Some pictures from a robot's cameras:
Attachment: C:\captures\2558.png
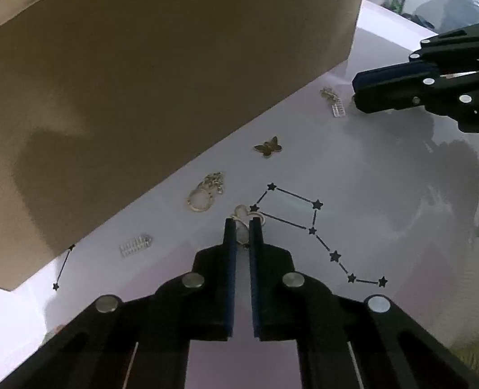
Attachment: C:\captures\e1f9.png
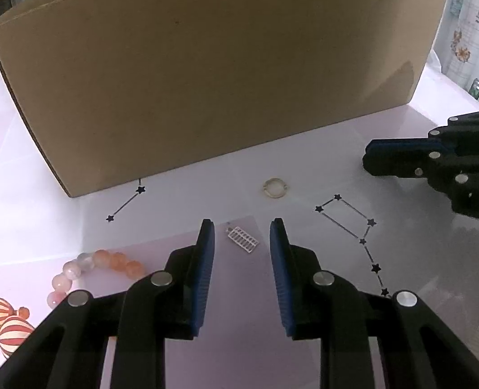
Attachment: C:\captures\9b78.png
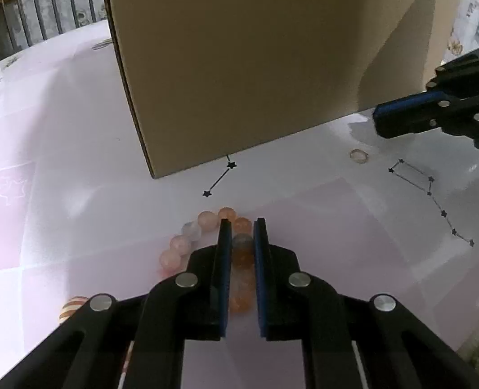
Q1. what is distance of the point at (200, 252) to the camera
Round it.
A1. 0.10 m

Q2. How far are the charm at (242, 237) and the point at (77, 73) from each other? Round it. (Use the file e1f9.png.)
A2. 0.11 m

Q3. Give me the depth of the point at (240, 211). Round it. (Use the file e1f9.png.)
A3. 0.15 m

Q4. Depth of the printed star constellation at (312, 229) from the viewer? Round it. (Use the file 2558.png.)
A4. 0.13 m

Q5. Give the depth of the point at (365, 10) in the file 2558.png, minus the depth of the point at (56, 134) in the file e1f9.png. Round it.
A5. 0.14 m

